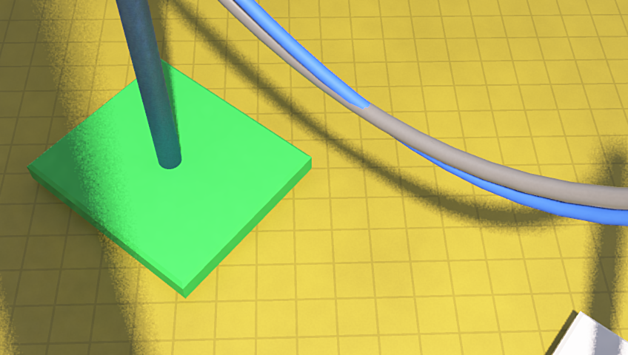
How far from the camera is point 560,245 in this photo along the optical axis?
38.9 centimetres

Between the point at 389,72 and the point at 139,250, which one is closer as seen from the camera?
the point at 139,250

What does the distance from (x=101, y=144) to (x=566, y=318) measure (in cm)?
25.6

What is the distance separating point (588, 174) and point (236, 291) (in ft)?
0.67

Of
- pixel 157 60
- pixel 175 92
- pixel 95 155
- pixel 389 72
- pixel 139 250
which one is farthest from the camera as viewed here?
pixel 389 72

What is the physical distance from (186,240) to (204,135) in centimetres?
6.5

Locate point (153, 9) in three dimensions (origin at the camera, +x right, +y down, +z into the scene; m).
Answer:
(-0.103, -0.108, 0.480)

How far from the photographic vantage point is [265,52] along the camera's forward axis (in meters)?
0.46

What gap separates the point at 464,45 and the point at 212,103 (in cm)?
16.5

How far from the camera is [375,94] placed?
44.4 cm

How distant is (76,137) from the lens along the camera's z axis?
40.3 centimetres

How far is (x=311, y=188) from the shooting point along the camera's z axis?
406 mm

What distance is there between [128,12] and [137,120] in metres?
0.12

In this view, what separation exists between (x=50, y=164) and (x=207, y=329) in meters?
0.12

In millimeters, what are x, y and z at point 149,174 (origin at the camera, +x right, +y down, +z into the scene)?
(-86, -1, 390)

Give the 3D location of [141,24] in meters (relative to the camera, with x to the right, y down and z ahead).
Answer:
(-0.071, -0.063, 0.307)

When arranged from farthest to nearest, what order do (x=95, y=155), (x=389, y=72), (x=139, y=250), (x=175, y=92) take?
(x=389, y=72) → (x=175, y=92) → (x=95, y=155) → (x=139, y=250)

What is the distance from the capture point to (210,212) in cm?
37.8

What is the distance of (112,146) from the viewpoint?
1.312ft

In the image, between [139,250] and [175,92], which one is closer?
[139,250]

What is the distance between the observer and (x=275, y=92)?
1.454ft

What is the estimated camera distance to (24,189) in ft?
1.32
